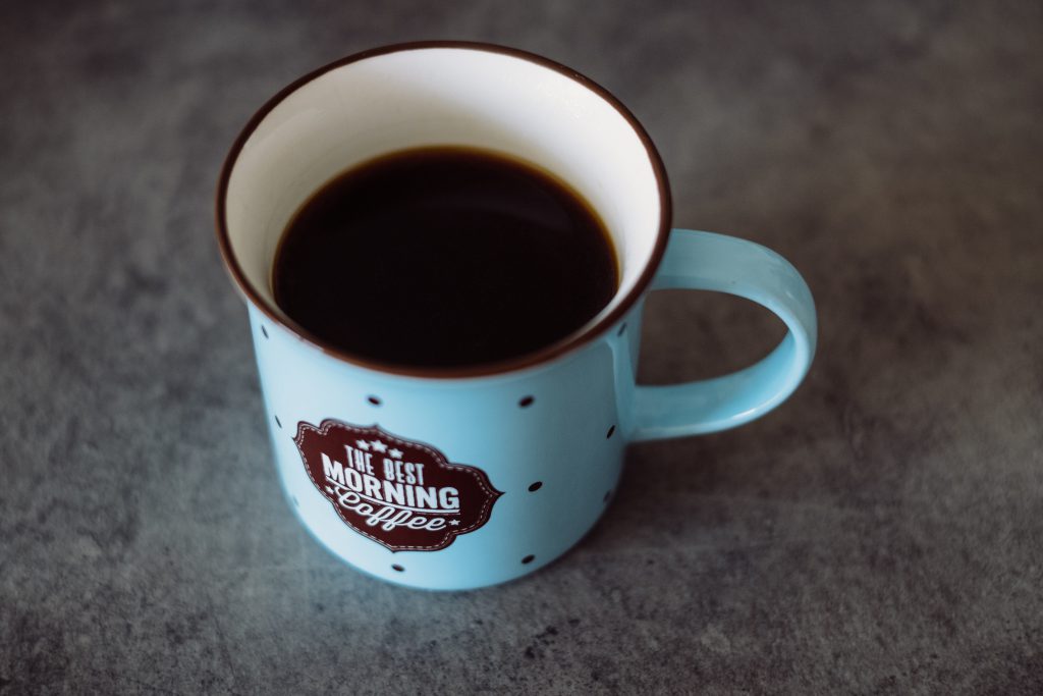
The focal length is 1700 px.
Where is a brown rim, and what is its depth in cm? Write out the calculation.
Location: (467, 370)
Opposite edges: (219, 210), (666, 231)
Span in pixels = sqrt((666 - 219)**2 + (231 - 210)**2) = 447 px
True span ~ 8.4 cm
Distance from the camera = focal length * true span / span in pixels = 1700 * 8.4 / 447 = 31.9 cm
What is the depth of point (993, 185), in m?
0.460
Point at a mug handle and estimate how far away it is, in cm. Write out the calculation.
Location: (752, 380)
Opposite edges: (702, 432), (758, 245)
Span in pixels = sqrt((758 - 702)**2 + (432 - 245)**2) = 195 px
True span ~ 4.1 cm
Distance from the camera = focal length * true span / span in pixels = 1700 * 4.1 / 195 = 35.7 cm
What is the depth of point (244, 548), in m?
0.388
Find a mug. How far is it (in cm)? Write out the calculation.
Location: (513, 414)
Opposite edges: (400, 46), (551, 559)
Span in pixels = sqrt((551 - 400)**2 + (559 - 46)**2) = 535 px
True span ~ 11.0 cm
Distance from the camera = focal length * true span / span in pixels = 1700 * 11.0 / 535 = 35.0 cm
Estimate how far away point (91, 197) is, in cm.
45.3
